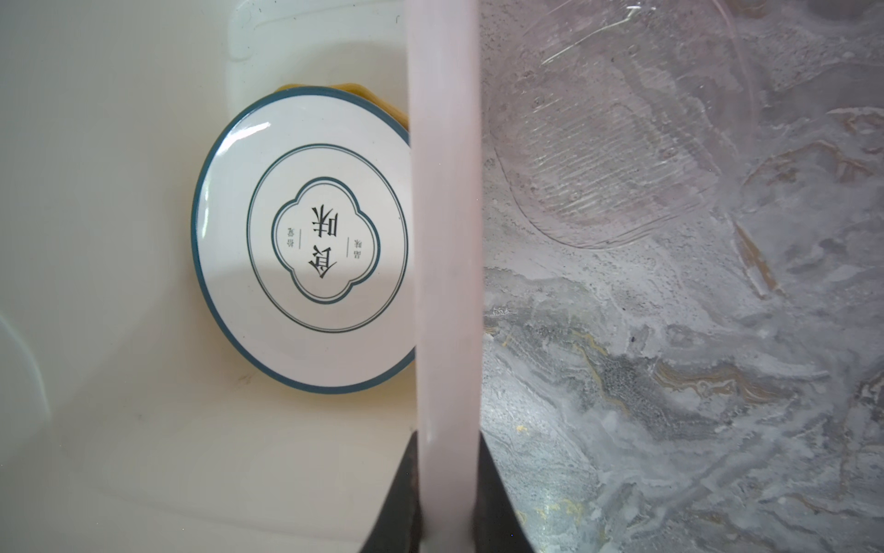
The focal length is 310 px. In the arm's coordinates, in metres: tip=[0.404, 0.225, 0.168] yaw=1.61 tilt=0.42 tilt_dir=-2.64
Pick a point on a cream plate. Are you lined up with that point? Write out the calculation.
Cream plate: at (302, 200)
Spot straight below the gripper: (441, 447)
Gap right in the image: about -0.119 m
Gap up in the image: about 0.084 m
Image right, in the arm's axes = (cos(yaw), sin(yaw)) = (cos(1.61), sin(1.61)) = (-0.039, 0.999)
Image up, in the arm's axes = (-sin(yaw), cos(yaw)) = (-0.999, -0.039)
Move = gap right * image right + gap up * image up = -0.119 * (-0.039, 0.999) + 0.084 * (-0.999, -0.039) = (-0.079, -0.122) m
New position = tip + move = (0.404, 0.225) + (-0.079, -0.122) = (0.325, 0.103) m
Distance to move = sqrt((-0.079)^2 + (-0.122)^2) = 0.145 m
Lined up (within 0.02 m)? 0.145 >= 0.02, so no
